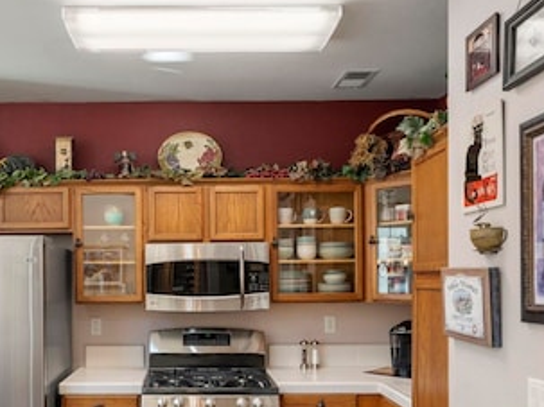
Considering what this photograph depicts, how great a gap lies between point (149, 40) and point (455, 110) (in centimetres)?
131

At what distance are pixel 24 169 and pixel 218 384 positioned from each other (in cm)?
173

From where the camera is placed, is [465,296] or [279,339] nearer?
[465,296]

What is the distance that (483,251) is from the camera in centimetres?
201

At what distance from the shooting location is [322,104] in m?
4.13

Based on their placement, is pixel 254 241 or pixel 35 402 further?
pixel 254 241

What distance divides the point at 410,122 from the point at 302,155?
1.34m

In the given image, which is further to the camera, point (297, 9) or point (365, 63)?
point (365, 63)

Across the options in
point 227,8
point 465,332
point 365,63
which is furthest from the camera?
point 365,63

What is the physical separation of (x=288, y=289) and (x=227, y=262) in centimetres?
45

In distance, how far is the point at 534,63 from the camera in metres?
1.84

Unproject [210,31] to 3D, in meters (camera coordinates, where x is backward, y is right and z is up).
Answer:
(-2.71, -0.28, 0.74)

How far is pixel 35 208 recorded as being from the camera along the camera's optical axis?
3.53 metres

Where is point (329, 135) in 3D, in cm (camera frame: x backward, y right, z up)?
(-412, 36, 43)

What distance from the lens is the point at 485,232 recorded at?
6.44ft

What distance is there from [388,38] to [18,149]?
234 centimetres

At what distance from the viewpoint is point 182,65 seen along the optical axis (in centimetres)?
329

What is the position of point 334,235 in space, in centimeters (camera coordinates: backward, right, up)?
(-382, 37, -21)

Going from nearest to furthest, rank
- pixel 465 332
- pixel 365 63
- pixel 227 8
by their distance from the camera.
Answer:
pixel 465 332 → pixel 227 8 → pixel 365 63

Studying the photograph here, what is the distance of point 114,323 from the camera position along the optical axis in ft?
12.5

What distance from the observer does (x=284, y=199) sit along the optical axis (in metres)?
3.78

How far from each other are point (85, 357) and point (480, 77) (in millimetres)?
2821

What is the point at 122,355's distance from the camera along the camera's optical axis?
3.76 m
